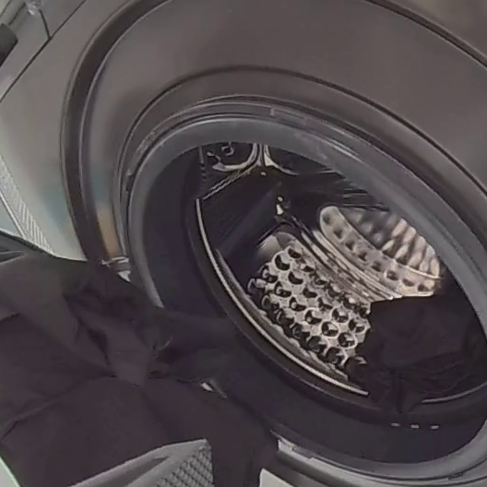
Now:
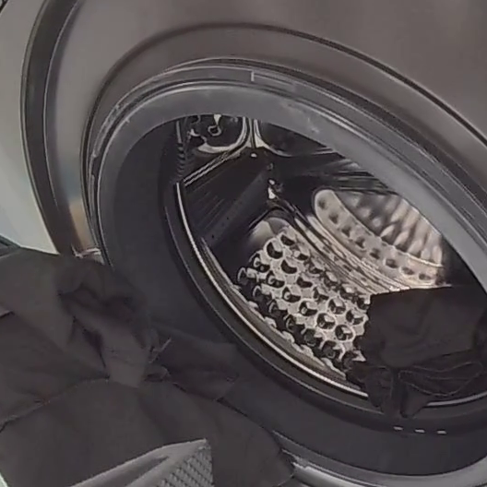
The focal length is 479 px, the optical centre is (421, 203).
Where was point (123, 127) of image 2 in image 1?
[156, 151]
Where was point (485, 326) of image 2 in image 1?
[474, 330]
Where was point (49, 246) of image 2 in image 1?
[78, 254]
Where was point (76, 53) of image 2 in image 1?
[114, 85]
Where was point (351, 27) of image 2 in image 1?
[351, 74]
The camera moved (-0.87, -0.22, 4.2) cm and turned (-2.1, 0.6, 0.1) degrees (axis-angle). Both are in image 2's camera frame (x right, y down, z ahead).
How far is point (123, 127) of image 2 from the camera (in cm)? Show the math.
In image 1: (156, 151)
Lens distortion: too large to triangulate
Depth ≈ 23.4 cm
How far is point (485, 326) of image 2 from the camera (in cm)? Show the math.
In image 1: (474, 330)
Lens distortion: small
With the camera's turn undone = (474, 330) rotated by (2.1, -0.6, -0.1) degrees = (469, 311)
Disparity in x = 469 - 485 = -16 px
Pixels from centre = 469 - 421 = 48 px
Depth = (focal length × move right - pixels from centre × move ahead) / disparity = (479 × (-0.87) - 48 × 4.2) / (-16) = (-416.73 - 201.6) / (-16) = -618.33 / (-16) = 38.6 cm
